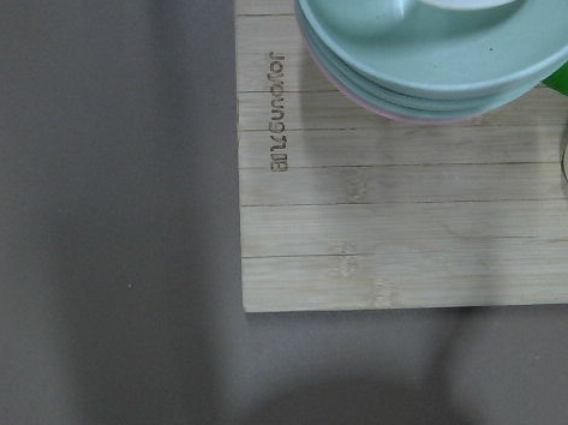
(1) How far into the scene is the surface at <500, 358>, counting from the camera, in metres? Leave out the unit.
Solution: 0.340
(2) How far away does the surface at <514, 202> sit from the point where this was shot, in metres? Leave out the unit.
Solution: 0.326
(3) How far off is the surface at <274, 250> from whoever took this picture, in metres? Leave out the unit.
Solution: 0.329
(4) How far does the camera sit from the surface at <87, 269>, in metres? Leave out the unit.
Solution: 0.343
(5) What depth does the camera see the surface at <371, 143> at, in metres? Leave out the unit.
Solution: 0.324
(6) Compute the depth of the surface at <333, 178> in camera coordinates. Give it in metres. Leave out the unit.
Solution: 0.326
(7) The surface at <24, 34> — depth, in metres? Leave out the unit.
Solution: 0.337
